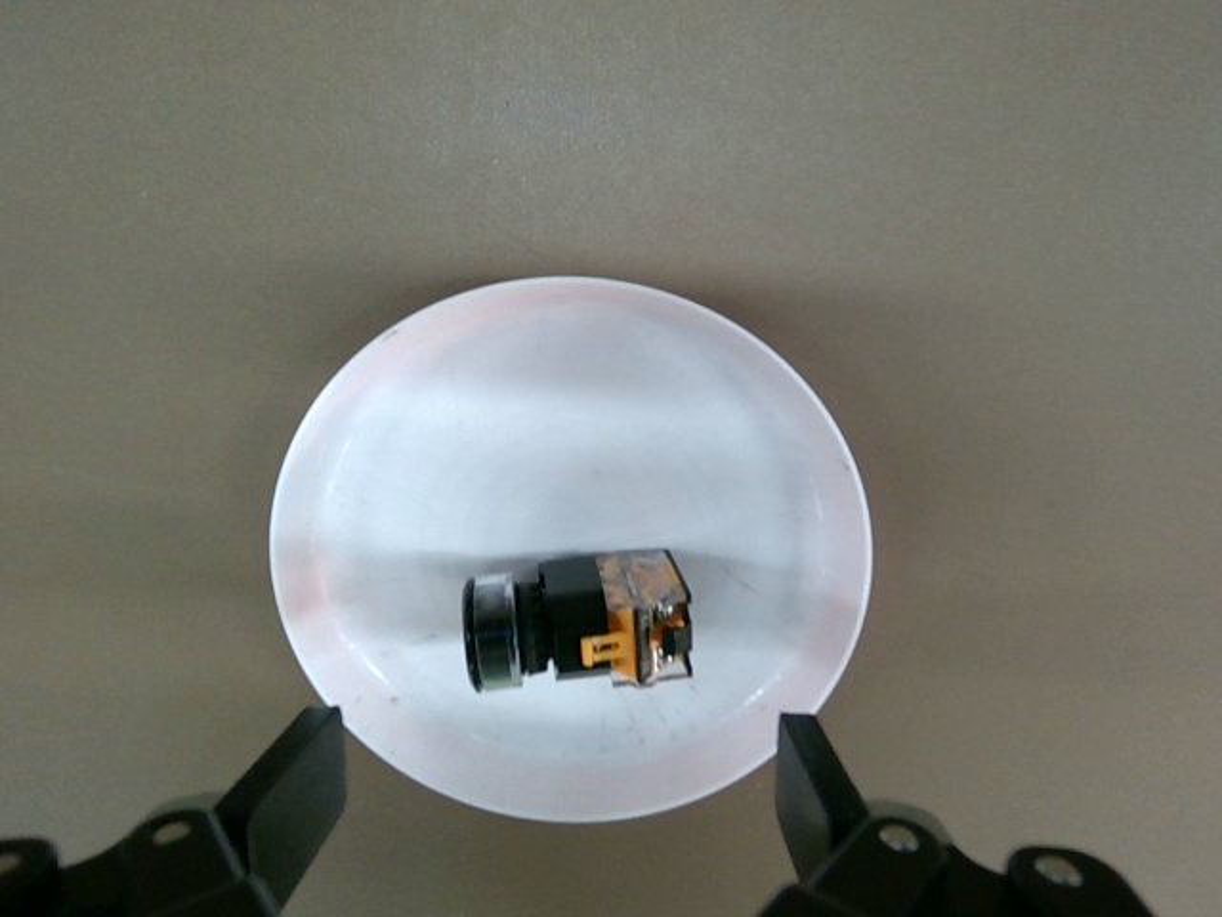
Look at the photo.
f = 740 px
Q1. Is the pink plate at pixel (x=573, y=383) under 9 cm across?
A1. no

Q2. Judging by the image, which way, down or up, should the pink plate at pixel (x=573, y=383) go to reach the orange switch?
A2. down

